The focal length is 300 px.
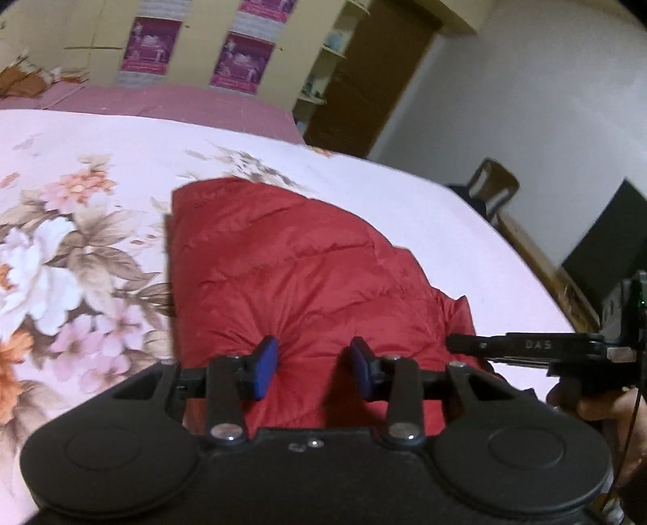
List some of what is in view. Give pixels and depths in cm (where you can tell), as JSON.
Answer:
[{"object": "red jacket", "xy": [291, 275]}, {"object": "bed", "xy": [404, 202], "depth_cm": 56.5}]

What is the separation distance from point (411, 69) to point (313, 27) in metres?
1.281

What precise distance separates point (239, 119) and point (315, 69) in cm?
145.2

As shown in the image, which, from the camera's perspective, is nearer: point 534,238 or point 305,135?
point 534,238

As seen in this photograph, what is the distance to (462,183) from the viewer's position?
2.176 metres

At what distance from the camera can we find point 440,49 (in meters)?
2.228

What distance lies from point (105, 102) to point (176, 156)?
1.262m

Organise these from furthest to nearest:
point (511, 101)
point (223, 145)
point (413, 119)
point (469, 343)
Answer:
point (413, 119) > point (511, 101) > point (223, 145) > point (469, 343)

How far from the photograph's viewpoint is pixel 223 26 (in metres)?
1.520

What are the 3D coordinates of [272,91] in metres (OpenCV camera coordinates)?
(-0.353, -1.422, 2.030)

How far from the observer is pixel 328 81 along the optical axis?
240.4 centimetres

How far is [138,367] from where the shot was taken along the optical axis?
170mm

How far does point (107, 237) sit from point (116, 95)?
1.534 meters

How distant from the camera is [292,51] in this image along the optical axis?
1817 millimetres

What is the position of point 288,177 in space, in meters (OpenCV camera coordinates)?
(-0.044, -0.145, 0.434)

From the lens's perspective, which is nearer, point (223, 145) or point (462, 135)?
point (223, 145)

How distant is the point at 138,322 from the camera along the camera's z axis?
0.636 feet

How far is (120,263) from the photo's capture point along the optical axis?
22.0cm
